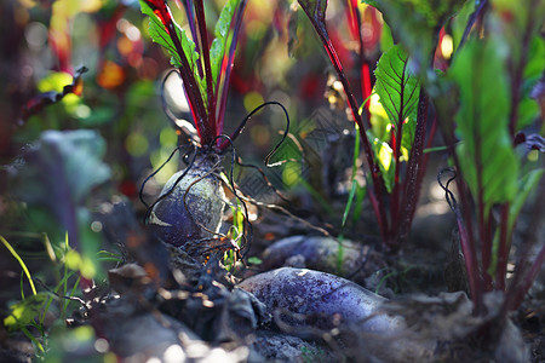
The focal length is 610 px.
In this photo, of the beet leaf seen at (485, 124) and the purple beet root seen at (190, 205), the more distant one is the purple beet root.
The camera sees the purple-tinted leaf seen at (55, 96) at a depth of 26 inches.
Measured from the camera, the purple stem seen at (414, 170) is 22 inches away.
